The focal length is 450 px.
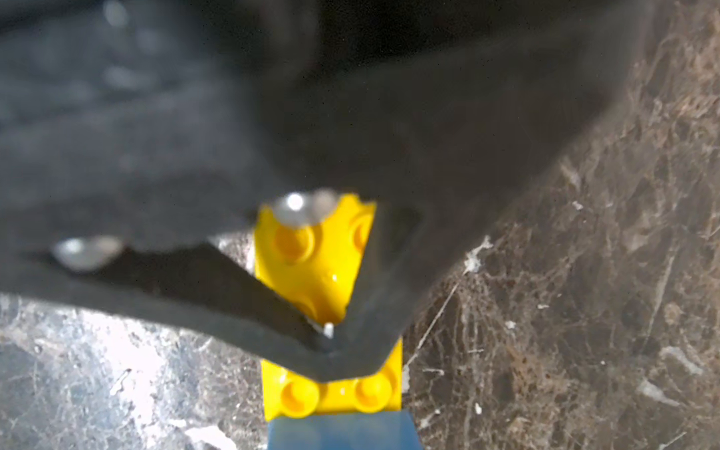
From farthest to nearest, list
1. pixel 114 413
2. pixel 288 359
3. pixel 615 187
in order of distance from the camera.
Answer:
1. pixel 615 187
2. pixel 114 413
3. pixel 288 359

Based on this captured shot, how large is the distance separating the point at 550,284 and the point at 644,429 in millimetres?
81

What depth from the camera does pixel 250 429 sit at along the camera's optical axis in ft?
0.52

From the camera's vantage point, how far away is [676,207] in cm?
17.4

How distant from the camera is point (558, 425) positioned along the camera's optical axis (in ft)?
0.59

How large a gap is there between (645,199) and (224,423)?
0.17 metres

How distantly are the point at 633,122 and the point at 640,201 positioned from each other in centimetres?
2.7

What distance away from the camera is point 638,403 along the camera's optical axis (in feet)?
0.61

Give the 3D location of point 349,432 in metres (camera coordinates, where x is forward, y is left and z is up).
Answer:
(0.091, 0.002, -0.041)

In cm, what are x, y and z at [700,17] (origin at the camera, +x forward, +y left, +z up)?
(16.5, -11.5, 6.4)

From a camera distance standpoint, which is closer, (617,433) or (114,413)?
(114,413)

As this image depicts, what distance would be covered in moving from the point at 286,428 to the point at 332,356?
2.3 centimetres

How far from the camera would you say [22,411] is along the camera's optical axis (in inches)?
5.61

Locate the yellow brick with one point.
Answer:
(330, 387)

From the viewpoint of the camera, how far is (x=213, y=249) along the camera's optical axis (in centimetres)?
6.7

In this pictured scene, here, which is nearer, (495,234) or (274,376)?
(274,376)

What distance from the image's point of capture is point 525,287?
0.552 feet

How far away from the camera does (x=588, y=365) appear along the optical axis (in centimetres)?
17.8
